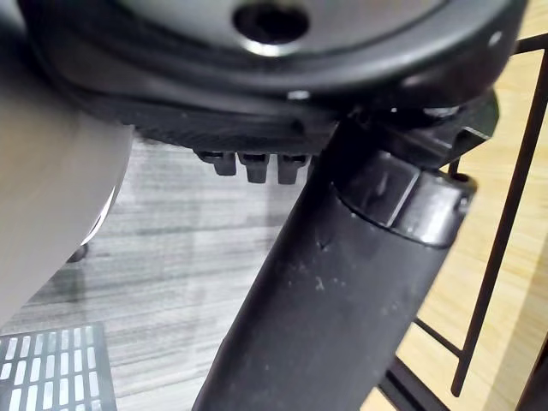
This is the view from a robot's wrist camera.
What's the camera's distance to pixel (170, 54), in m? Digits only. 0.049
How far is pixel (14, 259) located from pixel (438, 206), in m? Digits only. 0.130
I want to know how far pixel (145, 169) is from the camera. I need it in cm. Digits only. 57.2
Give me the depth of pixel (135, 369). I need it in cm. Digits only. 73.8
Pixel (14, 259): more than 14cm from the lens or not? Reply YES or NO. NO
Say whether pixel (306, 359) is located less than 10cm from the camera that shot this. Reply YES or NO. YES
